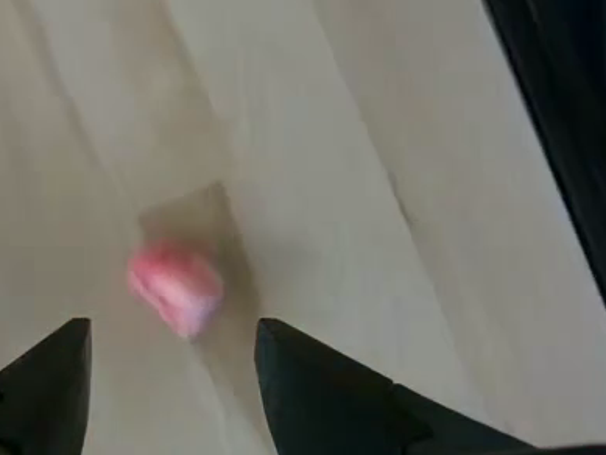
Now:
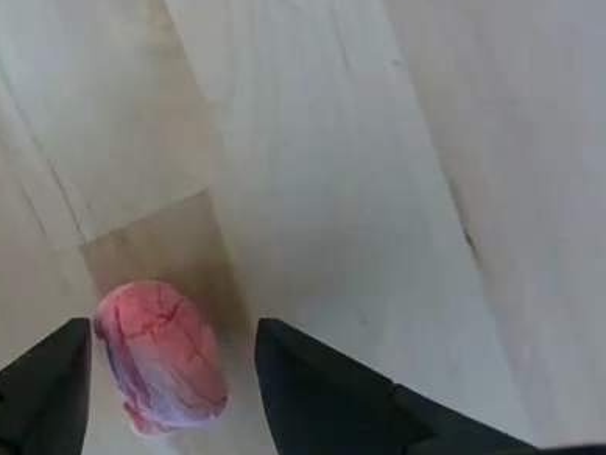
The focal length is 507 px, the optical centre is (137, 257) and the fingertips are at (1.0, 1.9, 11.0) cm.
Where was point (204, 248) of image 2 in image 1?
[221, 220]
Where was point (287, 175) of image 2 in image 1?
[276, 173]
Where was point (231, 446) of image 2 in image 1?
[238, 351]
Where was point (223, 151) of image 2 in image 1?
[232, 157]
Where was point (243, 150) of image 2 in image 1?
[244, 158]
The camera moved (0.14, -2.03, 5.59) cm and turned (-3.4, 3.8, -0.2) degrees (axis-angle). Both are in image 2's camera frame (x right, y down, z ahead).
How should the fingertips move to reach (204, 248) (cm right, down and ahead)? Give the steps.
Same point in image 1: (221, 220)
Lens distortion: small
Without the rotation = (221, 220) rotated by (3.4, -3.8, 0.2) degrees = (187, 190)
Disparity in y = 190 - 248 = -58 px
Pixels from centre = 190 - 257 = -67 px
Depth = (focal length * move down - pixels from centre * move ahead) / disparity = (507 * (-2.03) - (-67) * 5.59) / (-58) = (-1029.21 - (-374.53)) / (-58) = -654.68 / (-58) = 11.3 cm
Right of the camera = (x - centre x) * depth / focal length = (204 - 137) * 11.3 / 507 = 1.5 cm
Down from the camera = (y - centre y) * depth / focal length = (248 - 257) * 11.3 / 507 = -0.2 cm
From the fingertips = (right, down, depth) - fingertips = (1.5, -0.2, 11.3) - (1.0, 1.9, 11.0) = (0.5, -2.1, 0.3) cm
Is that point where the fingertips would close? no
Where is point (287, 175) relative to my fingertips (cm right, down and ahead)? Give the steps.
Same point in image 1: (276, 173)
Lens distortion: small
Without the rotation = (276, 173) rotated by (3.4, -3.8, 0.2) degrees = (242, 144)
Disparity in x = 242 - 287 = -45 px
Pixels from centre = 242 - 137 = 105 px
Depth = (focal length * move right - pixels from centre * move ahead) / disparity = (507 * 0.14 - 105 * 5.59) / (-45) = (70.98 - 586.95) / (-45) = -515.97 / (-45) = 11.5 cm
Right of the camera = (x - centre x) * depth / focal length = (287 - 137) * 11.5 / 507 = 3.4 cm
Down from the camera = (y - centre y) * depth / focal length = (175 - 257) * 11.5 / 507 = -1.9 cm
From the fingertips = (right, down, depth) - fingertips = (3.4, -1.9, 11.5) - (1.0, 1.9, 11.0) = (2.4, -3.8, 0.5) cm
Is that point where the fingertips would close? no
